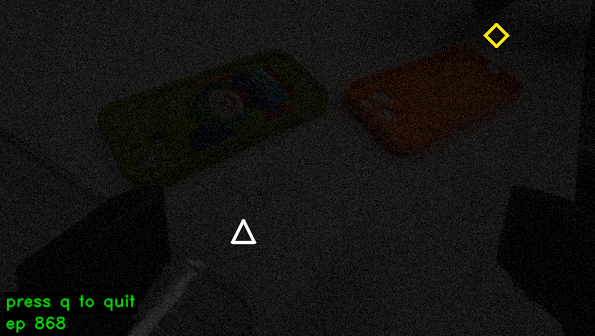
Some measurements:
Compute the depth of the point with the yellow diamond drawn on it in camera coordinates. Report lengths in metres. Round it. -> It's roughly 0.36 m from the lens.
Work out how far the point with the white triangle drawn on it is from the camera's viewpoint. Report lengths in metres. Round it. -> Looks like 0.20 m.
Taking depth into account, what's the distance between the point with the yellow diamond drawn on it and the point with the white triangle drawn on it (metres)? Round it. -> Around 0.34 m, point to point.
